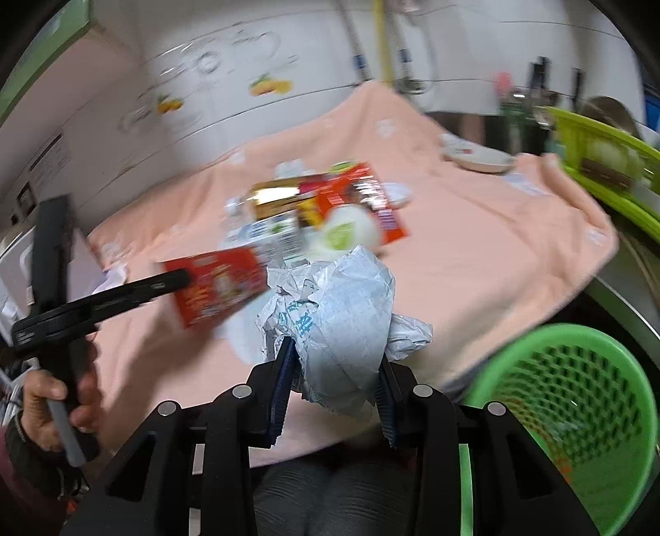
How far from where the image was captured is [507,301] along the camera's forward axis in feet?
0.732

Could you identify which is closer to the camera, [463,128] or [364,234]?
[364,234]

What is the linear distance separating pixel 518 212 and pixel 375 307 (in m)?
0.311

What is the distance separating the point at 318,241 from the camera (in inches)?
9.14

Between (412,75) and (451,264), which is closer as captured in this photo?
(451,264)

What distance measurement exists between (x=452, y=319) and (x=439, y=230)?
5.56 inches

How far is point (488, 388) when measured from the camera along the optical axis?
17.2 cm

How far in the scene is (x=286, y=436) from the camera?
0.636 ft

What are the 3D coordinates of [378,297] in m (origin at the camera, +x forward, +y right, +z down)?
(0.112, 0.022, 0.008)

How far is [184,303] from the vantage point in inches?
8.51

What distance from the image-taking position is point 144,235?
0.495 meters

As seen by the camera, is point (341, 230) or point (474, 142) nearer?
point (341, 230)

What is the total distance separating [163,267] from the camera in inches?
7.78

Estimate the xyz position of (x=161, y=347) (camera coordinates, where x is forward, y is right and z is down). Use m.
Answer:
(0.253, -0.203, 0.082)

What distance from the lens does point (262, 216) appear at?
35.1 cm

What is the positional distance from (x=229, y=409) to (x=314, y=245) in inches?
7.13

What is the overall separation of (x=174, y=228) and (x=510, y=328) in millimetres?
680

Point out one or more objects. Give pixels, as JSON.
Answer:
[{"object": "green trash basket", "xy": [578, 396]}, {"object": "crumpled white paper wad", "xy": [342, 313]}]
